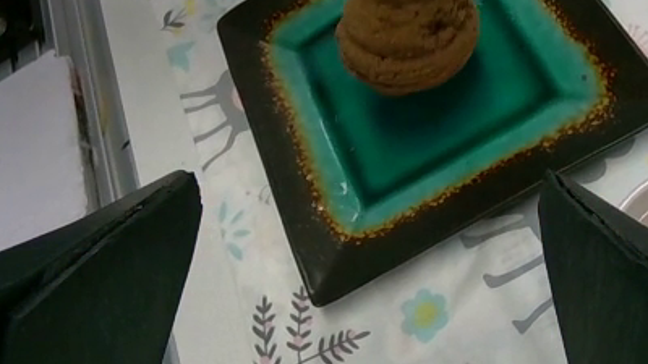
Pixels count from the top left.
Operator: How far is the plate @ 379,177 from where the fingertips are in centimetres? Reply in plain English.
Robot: Looks like 20.7 centimeters.
